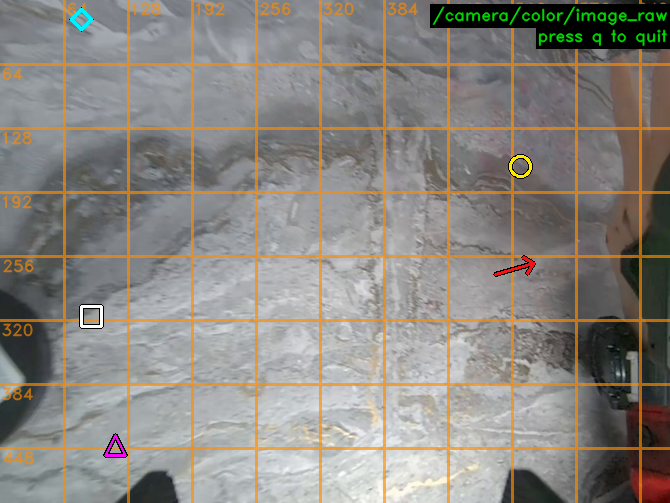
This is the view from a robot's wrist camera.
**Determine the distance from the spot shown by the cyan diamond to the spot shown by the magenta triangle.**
~23 cm.

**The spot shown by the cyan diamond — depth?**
~25 cm.

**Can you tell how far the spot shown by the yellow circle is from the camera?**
~31 cm.

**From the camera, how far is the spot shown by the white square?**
~23 cm.

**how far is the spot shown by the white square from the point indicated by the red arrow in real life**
~29 cm.

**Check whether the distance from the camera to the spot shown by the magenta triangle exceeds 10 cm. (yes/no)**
Yes.

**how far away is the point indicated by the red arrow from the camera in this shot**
~30 cm.

